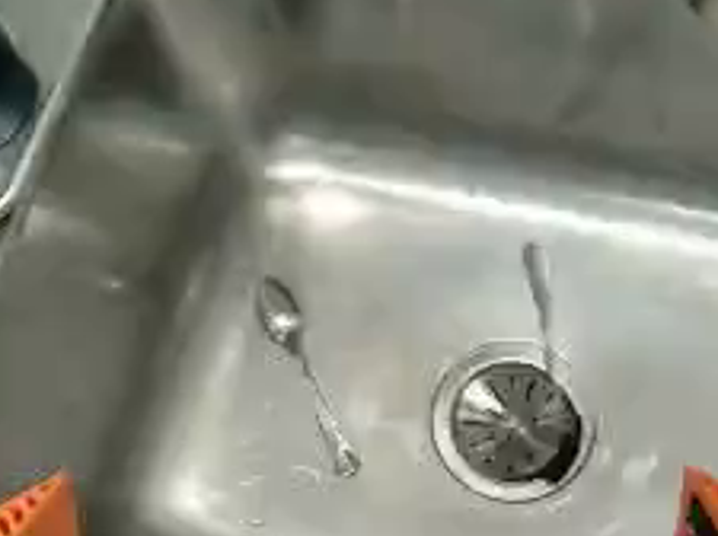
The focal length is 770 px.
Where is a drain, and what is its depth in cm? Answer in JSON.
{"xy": [515, 432], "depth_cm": 54.1}
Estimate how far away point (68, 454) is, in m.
0.464
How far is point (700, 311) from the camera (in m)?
0.541
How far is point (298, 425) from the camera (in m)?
0.558
